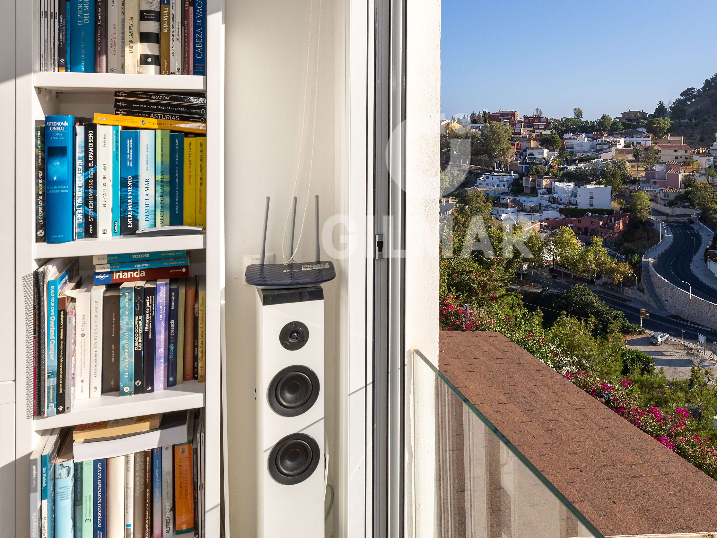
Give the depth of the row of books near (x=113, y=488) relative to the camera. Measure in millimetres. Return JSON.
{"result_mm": 1335}

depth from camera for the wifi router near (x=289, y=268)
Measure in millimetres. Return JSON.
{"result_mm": 1522}

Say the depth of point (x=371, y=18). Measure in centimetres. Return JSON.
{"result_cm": 152.8}

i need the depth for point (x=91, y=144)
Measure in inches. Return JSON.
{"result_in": 51.6}

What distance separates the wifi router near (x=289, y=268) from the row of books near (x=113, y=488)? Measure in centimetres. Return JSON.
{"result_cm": 55.4}

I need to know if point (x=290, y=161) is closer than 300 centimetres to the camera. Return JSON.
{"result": true}

